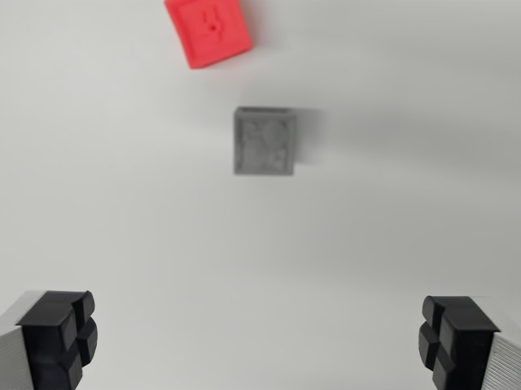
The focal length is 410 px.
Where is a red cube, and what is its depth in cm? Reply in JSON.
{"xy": [210, 26], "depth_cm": 33.1}
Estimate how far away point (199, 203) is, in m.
0.42
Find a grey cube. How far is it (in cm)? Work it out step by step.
Pixel: (264, 130)
Edge pixels: (234, 141), (295, 141)
Span in pixels = 295 - 234 = 61 px
Real span ~ 5.2 cm
Distance from the camera = focal length * real span / span in pixels = 410 * 5.2 / 61 = 35.0 cm
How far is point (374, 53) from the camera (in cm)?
38.2
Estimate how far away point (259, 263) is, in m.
0.44
